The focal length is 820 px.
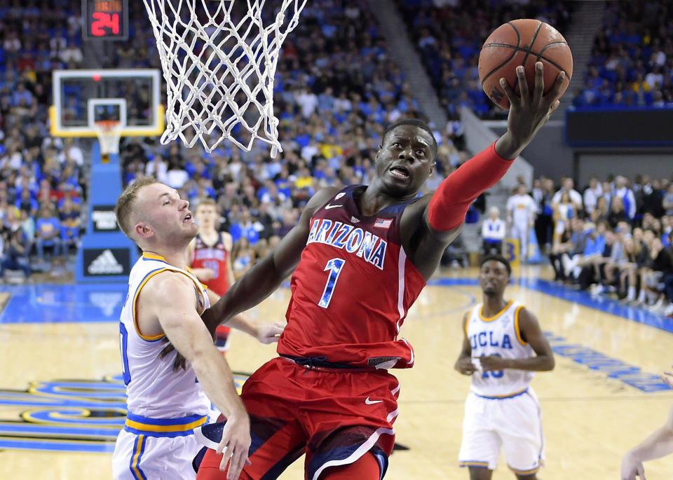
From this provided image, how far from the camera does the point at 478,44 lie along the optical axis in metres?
23.8

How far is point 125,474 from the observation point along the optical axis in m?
3.52

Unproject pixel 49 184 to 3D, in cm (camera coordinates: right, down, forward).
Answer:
(-574, -111, 1648)

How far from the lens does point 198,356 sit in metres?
3.01

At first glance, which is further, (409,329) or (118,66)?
(118,66)

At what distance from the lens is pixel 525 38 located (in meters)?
2.67

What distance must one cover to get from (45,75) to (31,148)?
2920 mm

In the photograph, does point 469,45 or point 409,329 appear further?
point 469,45

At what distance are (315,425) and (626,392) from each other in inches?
223

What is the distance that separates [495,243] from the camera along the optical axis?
17.1 metres

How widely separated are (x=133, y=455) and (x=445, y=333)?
24.5ft

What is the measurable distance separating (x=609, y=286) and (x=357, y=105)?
350 inches

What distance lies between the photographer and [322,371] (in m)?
2.96

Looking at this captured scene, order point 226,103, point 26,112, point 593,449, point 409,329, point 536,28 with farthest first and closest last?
point 26,112, point 409,329, point 593,449, point 226,103, point 536,28

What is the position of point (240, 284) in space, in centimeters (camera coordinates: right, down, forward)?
(-39, 18, 338)

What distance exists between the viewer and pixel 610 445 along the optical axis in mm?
6184

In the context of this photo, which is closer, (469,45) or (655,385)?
(655,385)

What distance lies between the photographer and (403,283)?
3039 millimetres

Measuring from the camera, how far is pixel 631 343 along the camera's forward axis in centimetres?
1004

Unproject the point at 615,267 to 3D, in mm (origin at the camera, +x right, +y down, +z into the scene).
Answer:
(4678, 458, 13805)

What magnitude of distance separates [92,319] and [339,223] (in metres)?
8.97

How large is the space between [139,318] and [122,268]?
11.6m

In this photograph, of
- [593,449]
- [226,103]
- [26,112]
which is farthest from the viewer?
[26,112]
